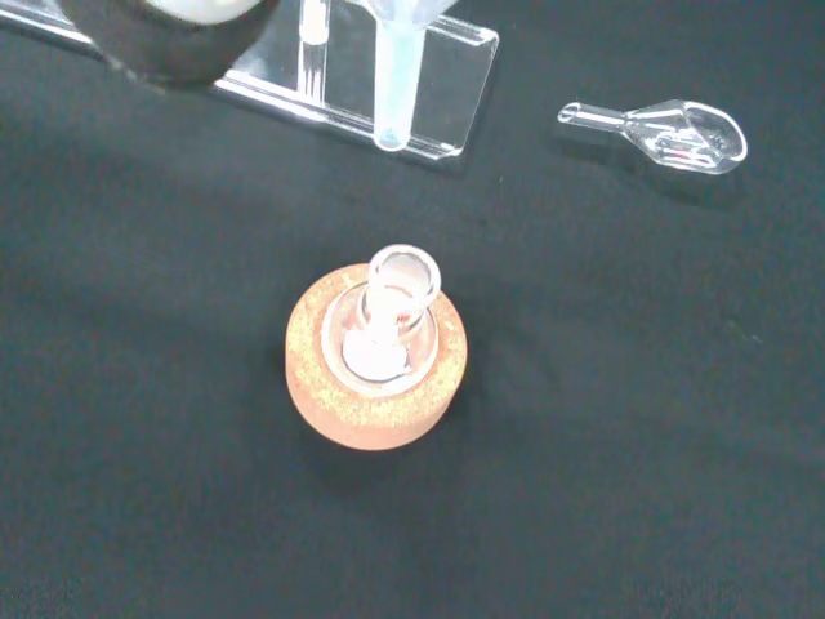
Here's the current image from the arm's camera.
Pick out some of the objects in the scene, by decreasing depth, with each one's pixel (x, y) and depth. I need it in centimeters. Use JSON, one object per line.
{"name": "clear pear-shaped glass flask", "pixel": [687, 136], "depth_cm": 44.9}
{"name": "clear acrylic rack", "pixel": [330, 83], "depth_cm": 43.9}
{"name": "cork ring stand", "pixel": [380, 417], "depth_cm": 32.9}
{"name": "clear pear-shaped glass flask", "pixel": [379, 337], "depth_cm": 32.1}

